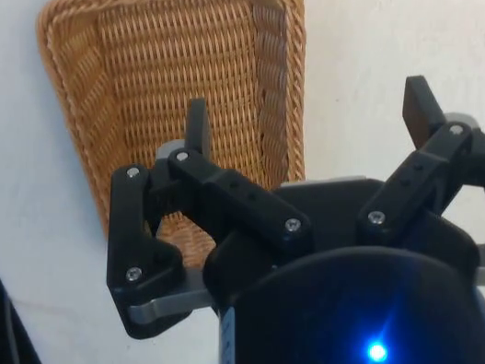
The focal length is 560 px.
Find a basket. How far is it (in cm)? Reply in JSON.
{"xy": [130, 49], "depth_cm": 46.5}
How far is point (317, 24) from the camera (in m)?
0.48
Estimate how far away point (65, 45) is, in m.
0.42
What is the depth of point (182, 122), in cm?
51.0
